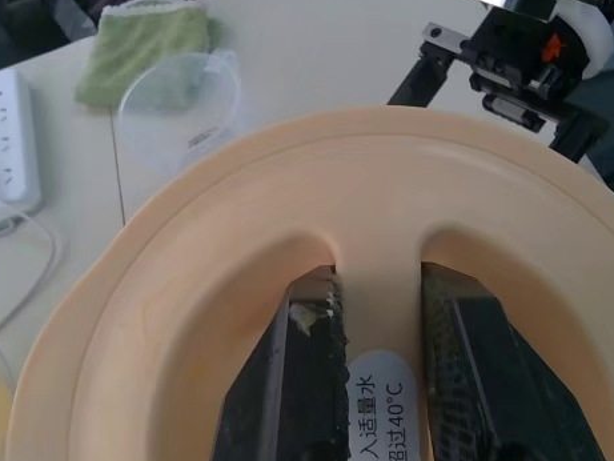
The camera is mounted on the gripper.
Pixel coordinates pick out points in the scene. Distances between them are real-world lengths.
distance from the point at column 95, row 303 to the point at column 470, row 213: 75 mm.
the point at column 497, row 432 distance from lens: 59 mm.
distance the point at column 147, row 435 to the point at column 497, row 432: 63 mm.
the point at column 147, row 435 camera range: 94 mm.
